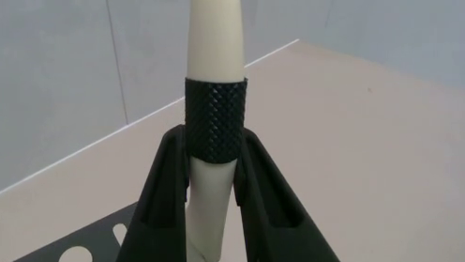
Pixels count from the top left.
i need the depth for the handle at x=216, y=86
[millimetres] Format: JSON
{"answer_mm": 100}

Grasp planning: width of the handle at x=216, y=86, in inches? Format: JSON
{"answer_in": 0.8}

